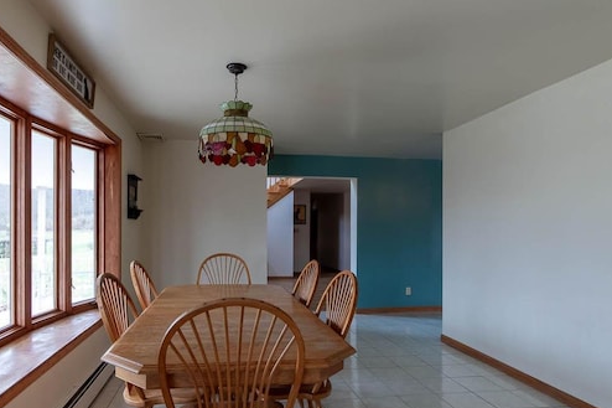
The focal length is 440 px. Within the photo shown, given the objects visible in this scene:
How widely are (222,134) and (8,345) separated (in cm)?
169

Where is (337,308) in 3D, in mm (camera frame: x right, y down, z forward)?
(184, 601, 2531)

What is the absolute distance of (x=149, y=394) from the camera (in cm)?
198

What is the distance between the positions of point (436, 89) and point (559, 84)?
835 millimetres

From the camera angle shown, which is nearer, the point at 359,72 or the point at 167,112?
the point at 359,72

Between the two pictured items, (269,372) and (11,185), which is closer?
(269,372)

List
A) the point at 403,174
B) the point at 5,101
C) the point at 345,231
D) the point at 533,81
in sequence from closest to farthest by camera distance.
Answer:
the point at 5,101 < the point at 533,81 < the point at 403,174 < the point at 345,231

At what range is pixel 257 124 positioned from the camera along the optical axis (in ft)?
7.86

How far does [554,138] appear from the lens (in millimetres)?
3105

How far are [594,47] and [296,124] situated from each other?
8.32ft

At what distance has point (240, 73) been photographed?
2.92m

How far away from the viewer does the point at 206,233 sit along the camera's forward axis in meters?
5.29

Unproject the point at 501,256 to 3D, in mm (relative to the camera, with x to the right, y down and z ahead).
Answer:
(1655, 442, 3677)

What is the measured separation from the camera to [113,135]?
3708 millimetres

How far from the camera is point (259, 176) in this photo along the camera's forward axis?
537 cm

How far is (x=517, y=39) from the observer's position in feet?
7.68

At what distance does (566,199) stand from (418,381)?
1750 millimetres

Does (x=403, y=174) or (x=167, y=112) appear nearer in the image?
(x=167, y=112)

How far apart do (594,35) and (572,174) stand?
97 cm

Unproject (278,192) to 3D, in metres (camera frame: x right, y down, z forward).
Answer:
(-0.58, -0.23, 9.41)

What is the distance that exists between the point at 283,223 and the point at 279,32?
314 inches

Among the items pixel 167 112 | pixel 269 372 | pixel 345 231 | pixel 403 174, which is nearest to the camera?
pixel 269 372

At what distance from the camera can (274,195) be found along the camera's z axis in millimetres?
9401
